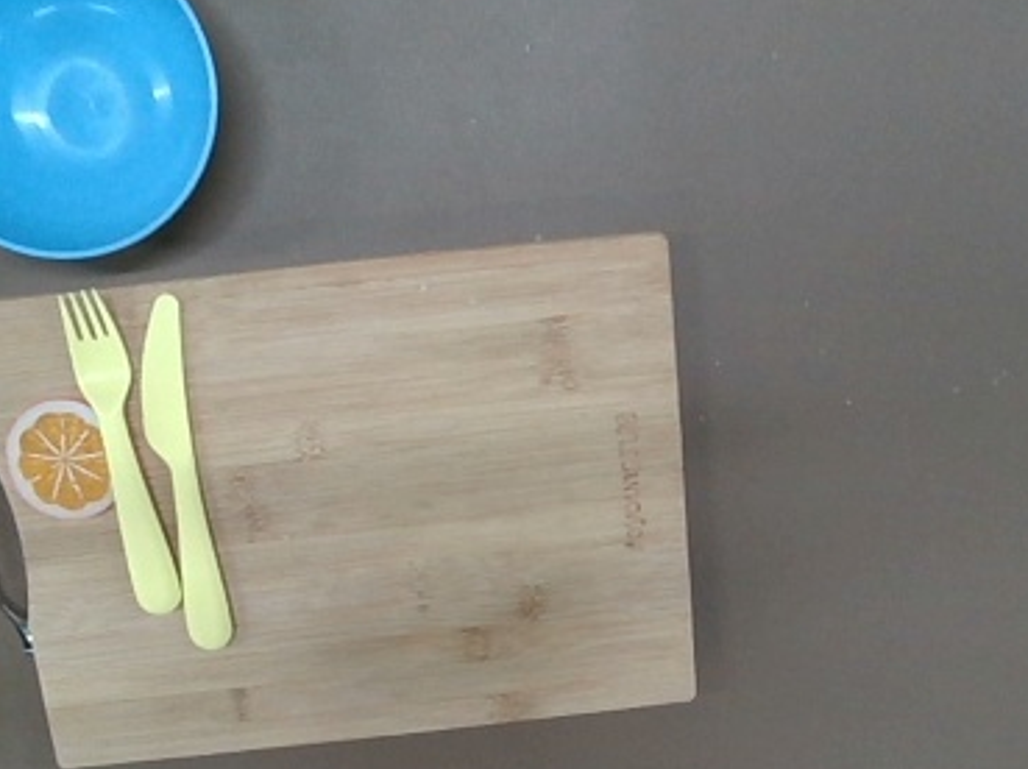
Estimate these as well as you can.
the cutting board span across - 32.2 cm
